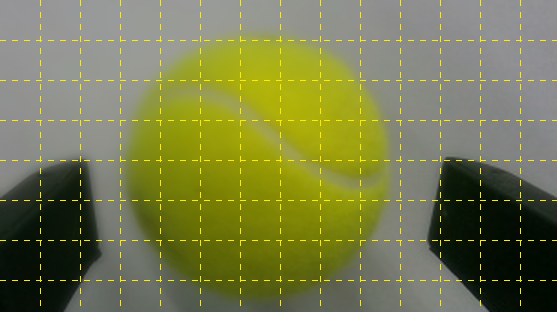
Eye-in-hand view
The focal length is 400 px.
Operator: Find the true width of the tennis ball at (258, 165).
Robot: 5.8 centimetres
